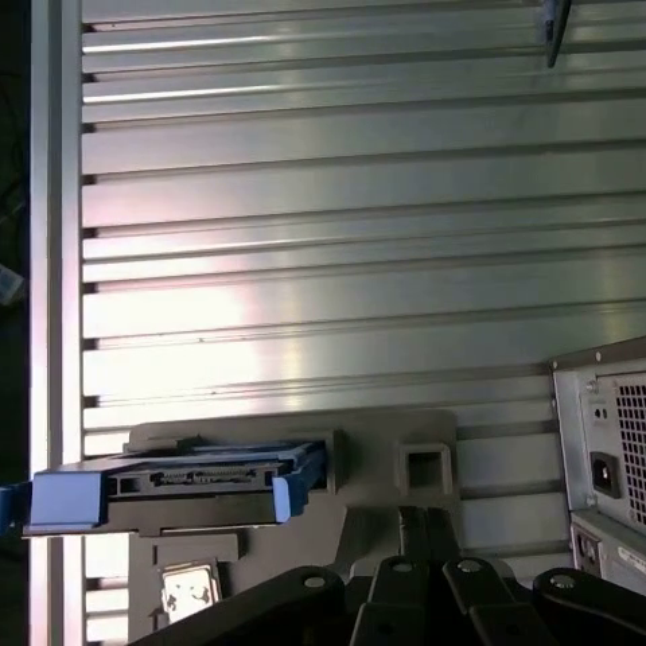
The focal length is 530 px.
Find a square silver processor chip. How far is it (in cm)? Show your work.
Location: (191, 588)
Opposite edges: (162, 596), (217, 585)
Size in the image = √((217 − 162)² + (596 − 585)²) = 56 px
Real size ≈ 3.5 cm
Depth = focal length × real size / size in the image = 530 × 3.5 / 56 = 33.1 cm
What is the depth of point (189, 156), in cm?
38.4
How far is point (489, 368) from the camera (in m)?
0.368
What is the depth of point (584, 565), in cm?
32.8
